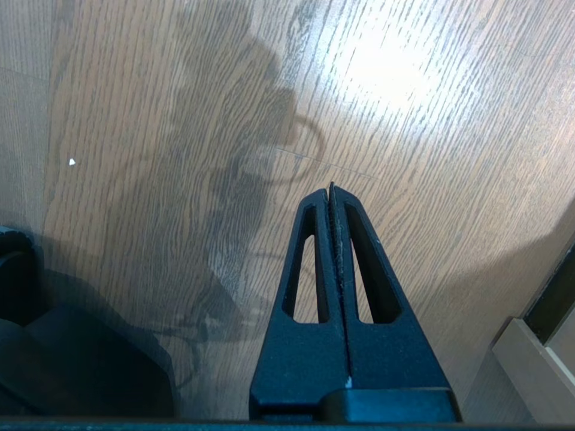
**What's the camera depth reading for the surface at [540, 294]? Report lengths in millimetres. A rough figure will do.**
The surface at [540, 294] sits about 484 mm away.

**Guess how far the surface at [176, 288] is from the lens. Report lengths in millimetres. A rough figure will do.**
Its depth is about 503 mm.

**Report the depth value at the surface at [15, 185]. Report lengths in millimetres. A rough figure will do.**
Around 460 mm.

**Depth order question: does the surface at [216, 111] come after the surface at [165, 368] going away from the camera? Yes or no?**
no

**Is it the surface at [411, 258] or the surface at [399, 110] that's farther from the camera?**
Looks like the surface at [411, 258].

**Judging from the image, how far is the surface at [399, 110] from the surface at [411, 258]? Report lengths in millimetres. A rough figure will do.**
It's about 182 mm.

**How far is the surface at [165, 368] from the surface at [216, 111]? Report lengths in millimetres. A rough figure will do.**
Around 371 mm, point to point.

